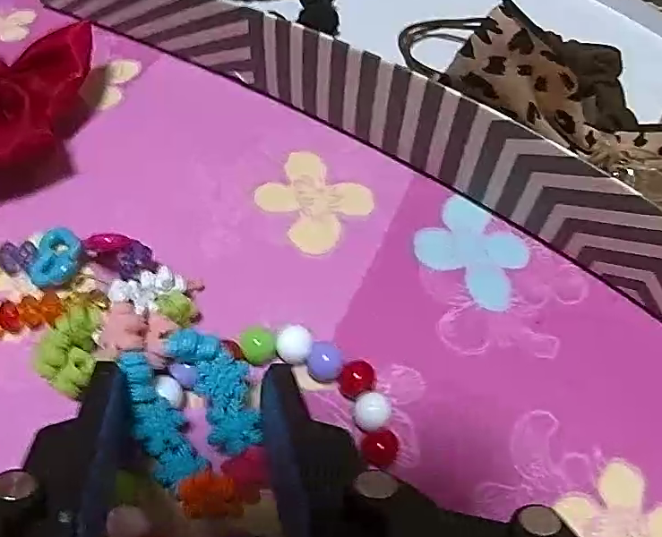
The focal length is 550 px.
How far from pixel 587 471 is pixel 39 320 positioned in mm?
156

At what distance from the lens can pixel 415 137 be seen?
17.5cm

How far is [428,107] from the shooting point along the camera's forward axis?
16.2cm

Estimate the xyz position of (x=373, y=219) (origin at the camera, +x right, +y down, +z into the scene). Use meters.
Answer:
(0.013, -0.015, 0.173)

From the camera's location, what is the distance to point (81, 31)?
0.179 metres

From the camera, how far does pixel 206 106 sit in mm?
197

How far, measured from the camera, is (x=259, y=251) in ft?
0.528

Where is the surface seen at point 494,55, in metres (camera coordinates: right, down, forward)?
(0.050, -0.059, 0.148)

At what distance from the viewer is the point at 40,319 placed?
0.444 feet

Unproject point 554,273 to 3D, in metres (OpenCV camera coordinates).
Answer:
(0.073, 0.002, 0.169)

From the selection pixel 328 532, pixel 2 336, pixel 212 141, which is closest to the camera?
pixel 328 532

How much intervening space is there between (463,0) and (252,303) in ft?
0.698

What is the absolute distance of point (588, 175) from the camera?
14.5cm

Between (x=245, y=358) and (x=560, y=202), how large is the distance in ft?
0.338

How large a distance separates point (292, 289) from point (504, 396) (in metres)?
0.067

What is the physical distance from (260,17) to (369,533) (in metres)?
0.158

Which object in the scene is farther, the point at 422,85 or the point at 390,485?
the point at 422,85

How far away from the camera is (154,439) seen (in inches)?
4.70

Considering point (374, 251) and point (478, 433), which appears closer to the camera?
point (478, 433)

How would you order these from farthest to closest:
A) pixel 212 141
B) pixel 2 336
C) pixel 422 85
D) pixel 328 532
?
1. pixel 212 141
2. pixel 422 85
3. pixel 2 336
4. pixel 328 532

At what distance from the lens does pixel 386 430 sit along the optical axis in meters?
0.132

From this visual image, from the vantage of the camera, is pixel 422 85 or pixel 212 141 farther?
pixel 212 141

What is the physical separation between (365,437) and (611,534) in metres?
0.076
